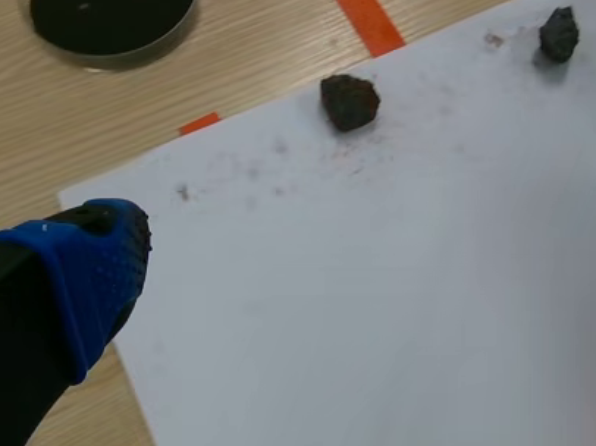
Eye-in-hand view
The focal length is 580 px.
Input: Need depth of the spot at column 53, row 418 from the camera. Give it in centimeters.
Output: 22.8 cm.
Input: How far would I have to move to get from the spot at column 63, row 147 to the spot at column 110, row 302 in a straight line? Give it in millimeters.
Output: 192 mm.
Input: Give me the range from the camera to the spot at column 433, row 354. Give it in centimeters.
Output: 23.7 cm.
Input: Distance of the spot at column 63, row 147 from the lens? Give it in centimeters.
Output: 26.8 cm.
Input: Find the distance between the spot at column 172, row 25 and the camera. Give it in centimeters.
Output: 28.7 cm.
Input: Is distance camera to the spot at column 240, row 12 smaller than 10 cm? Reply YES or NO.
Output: NO.
